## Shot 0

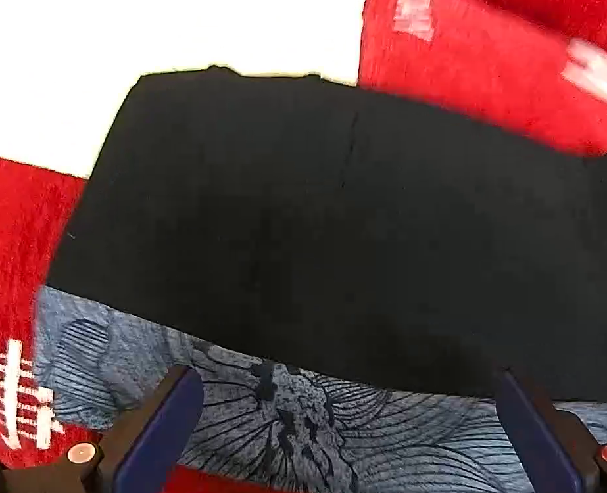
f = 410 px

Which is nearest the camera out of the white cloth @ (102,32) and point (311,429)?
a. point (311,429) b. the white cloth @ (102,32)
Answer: a. point (311,429)
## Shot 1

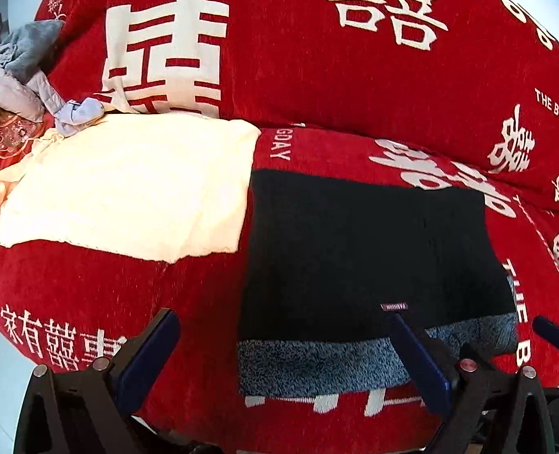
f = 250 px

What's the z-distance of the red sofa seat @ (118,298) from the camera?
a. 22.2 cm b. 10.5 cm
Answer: a. 22.2 cm
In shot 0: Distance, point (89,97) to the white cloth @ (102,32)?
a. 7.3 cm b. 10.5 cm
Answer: a. 7.3 cm
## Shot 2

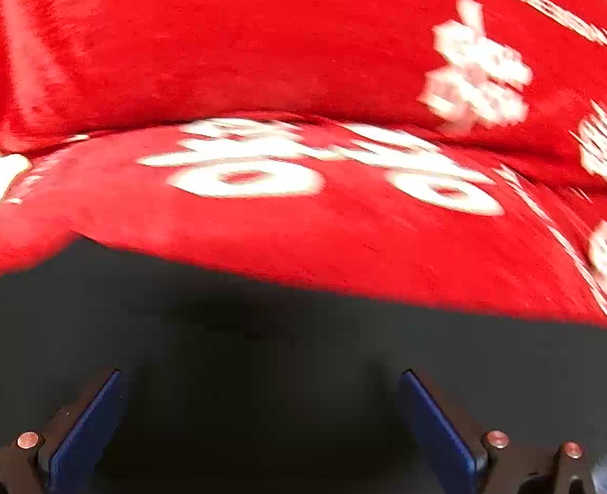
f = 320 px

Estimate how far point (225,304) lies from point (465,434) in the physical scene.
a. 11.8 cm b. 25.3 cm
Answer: a. 11.8 cm
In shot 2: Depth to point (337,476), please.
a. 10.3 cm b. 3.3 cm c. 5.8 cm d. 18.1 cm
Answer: a. 10.3 cm
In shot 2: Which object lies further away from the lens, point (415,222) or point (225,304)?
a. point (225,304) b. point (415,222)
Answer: b. point (415,222)
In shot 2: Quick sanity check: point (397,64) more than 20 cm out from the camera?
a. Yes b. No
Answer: a. Yes
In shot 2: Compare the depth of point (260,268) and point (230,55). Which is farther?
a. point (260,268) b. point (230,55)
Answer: b. point (230,55)
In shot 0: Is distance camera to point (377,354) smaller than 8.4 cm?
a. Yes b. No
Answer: b. No
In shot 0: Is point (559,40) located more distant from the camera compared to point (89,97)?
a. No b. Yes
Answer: b. Yes
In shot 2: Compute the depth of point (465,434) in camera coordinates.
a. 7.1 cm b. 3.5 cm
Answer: a. 7.1 cm
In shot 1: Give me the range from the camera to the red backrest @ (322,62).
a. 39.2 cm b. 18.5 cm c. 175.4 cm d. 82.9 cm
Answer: a. 39.2 cm
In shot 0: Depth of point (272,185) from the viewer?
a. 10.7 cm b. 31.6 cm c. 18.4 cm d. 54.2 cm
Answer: c. 18.4 cm
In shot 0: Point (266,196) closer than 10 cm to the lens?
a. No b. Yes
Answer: a. No
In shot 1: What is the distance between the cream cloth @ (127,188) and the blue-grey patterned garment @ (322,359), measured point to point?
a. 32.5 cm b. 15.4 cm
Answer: a. 32.5 cm
